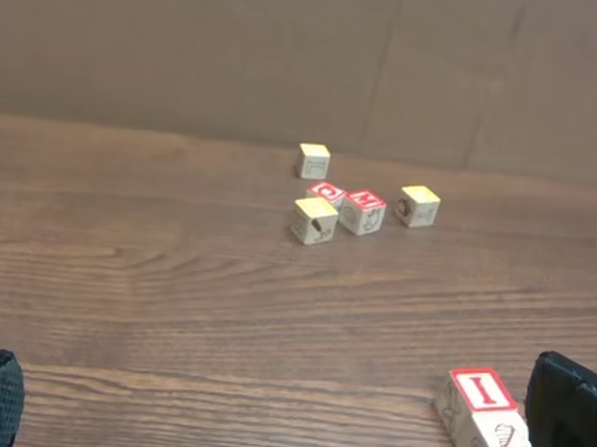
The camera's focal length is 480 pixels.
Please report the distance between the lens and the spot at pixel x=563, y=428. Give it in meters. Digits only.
0.082
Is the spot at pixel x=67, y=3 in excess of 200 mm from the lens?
Yep
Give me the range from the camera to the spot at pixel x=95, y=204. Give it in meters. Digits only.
0.435
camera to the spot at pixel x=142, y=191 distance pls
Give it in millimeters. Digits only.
467
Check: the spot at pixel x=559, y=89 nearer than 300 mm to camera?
Nope
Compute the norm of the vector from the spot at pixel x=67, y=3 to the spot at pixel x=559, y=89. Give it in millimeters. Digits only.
602
